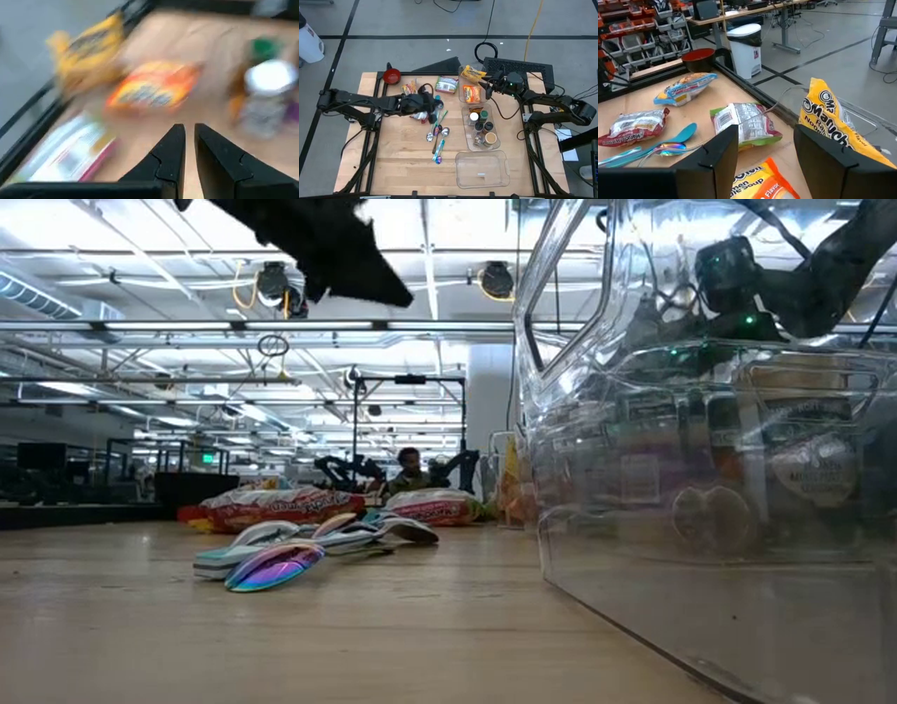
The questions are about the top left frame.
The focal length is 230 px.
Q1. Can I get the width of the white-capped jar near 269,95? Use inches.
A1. 1.8 in.

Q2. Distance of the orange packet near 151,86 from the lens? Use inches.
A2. 14.2 in.

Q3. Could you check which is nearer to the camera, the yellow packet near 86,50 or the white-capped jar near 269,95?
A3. The white-capped jar.

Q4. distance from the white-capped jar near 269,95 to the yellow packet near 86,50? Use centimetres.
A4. 28.8 cm.

